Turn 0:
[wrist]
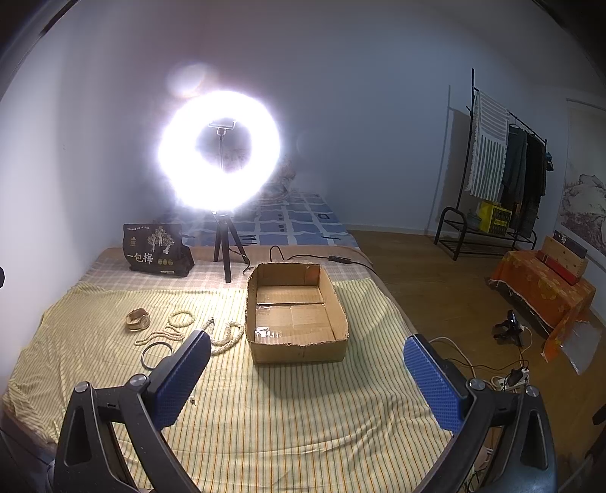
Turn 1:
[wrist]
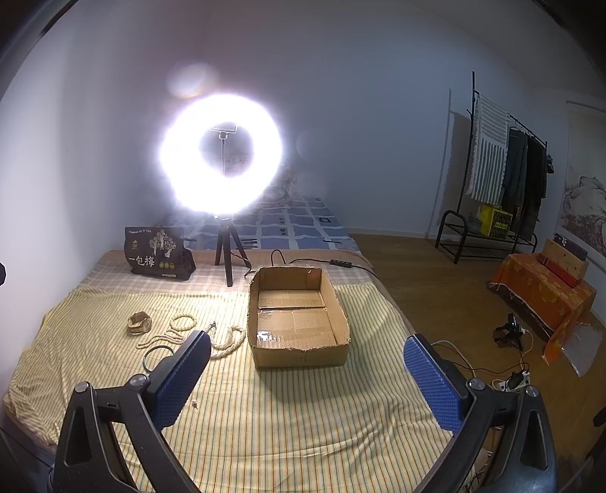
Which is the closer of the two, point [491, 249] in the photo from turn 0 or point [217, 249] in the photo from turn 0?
Should be point [217, 249] in the photo from turn 0.
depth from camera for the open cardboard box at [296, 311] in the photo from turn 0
Roughly 0.51 meters from the viewpoint.
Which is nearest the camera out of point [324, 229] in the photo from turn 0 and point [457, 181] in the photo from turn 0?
Point [324, 229] in the photo from turn 0 is closer to the camera.
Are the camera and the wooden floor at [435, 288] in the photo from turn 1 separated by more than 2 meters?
No.
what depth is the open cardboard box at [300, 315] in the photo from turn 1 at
Its depth is about 0.51 meters.
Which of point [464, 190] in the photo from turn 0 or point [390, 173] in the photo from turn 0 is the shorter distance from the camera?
Point [464, 190] in the photo from turn 0, I think.
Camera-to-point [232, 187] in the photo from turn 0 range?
0.54 meters, roughly.
